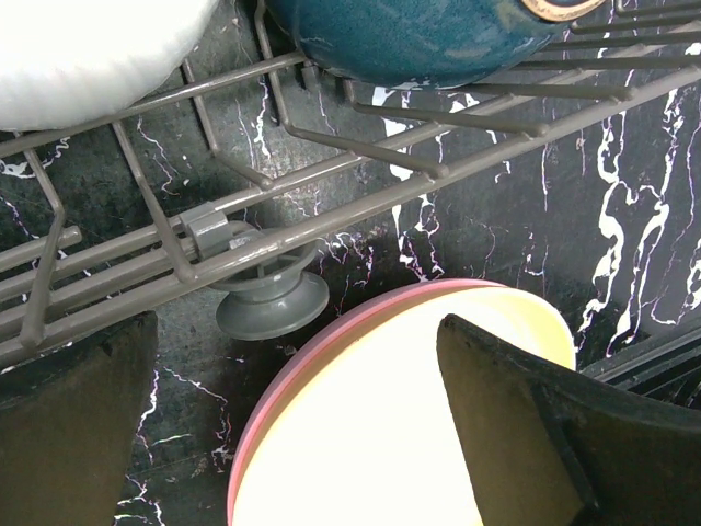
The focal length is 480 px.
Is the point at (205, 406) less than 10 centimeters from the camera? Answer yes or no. No
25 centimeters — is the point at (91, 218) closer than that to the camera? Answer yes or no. Yes
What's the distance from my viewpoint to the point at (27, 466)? About 7 centimeters
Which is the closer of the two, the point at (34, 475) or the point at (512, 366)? The point at (34, 475)
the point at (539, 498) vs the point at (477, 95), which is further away The point at (477, 95)
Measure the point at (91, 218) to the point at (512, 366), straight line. About 14 centimeters
